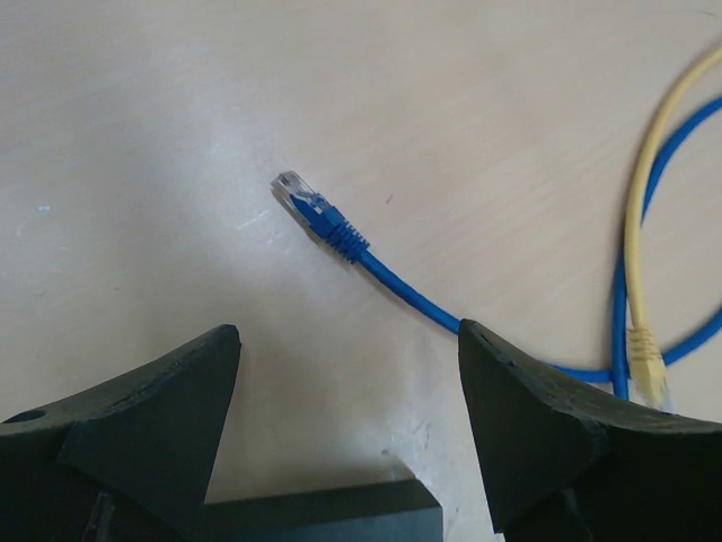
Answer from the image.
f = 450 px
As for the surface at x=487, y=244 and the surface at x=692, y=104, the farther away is the surface at x=692, y=104.
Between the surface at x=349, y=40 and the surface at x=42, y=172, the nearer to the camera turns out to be the surface at x=42, y=172.
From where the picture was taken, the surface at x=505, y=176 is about 8 inches away.
